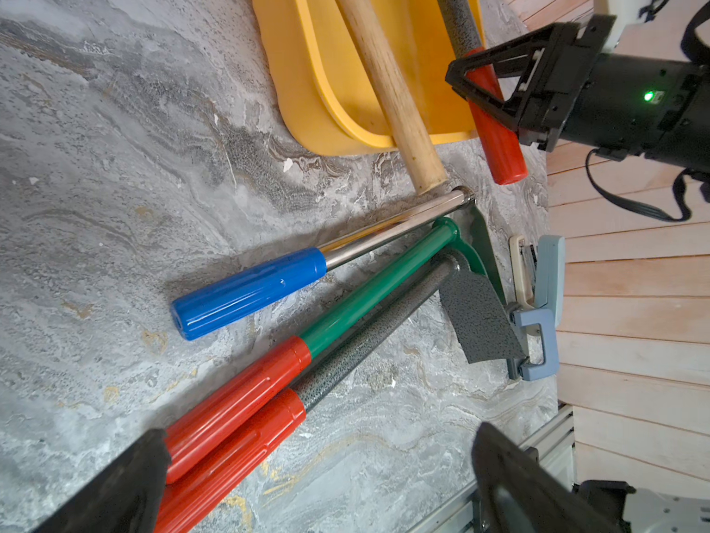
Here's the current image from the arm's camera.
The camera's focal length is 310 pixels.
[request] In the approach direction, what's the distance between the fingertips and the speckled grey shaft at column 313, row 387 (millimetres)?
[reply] 104 mm in the pointing direction.
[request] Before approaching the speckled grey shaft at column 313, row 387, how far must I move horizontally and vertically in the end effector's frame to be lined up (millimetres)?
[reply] Go 4 mm left and 93 mm down.
